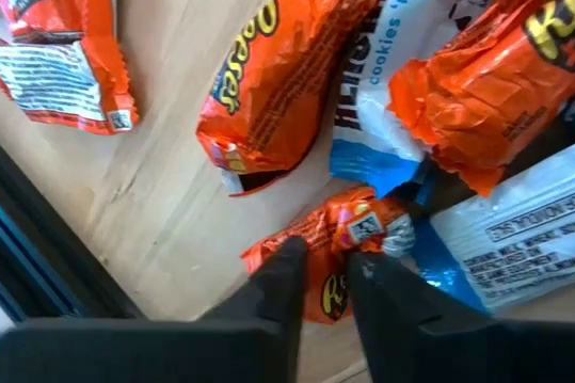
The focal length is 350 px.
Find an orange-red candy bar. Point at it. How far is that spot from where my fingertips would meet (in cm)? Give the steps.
Where the fingertips would meet: pixel (333, 254), depth ≈ 11.0 cm
Orange-red candy bar: pixel (477, 98), depth ≈ 6.9 cm
Ahead = object depth - fingertip depth = 6.9 - 11.0 = -4.1 cm
Right of the fingertips ≈ 2.5 cm
Down from the fingertips ≈ -3.8 cm
Total distance = √(ahead² + right² + down²) = √((-4.1)² + 2.5² + (-3.8)²) = 6.1 cm
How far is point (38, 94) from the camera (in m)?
0.139
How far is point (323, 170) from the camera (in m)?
0.114
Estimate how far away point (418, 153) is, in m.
0.079
